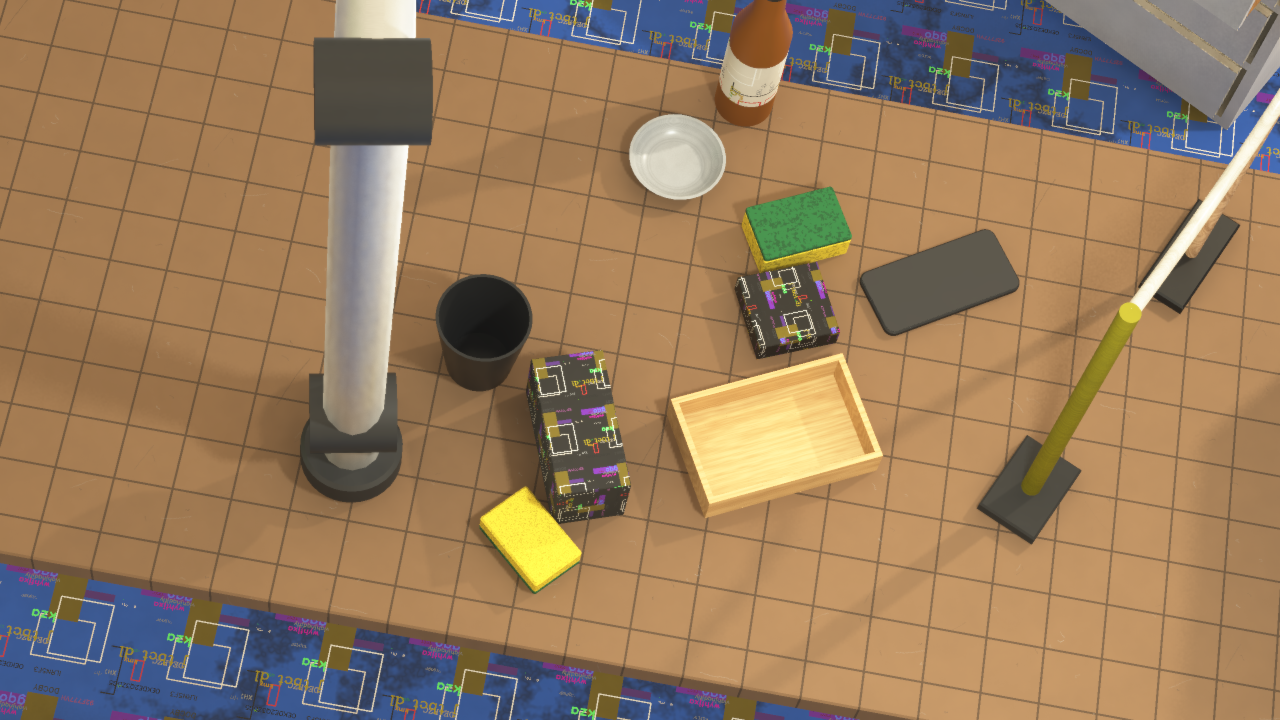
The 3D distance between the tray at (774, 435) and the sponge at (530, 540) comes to 1 foot.
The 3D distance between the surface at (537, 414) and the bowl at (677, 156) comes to 1 foot.
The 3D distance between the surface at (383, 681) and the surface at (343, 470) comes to 3 feet.
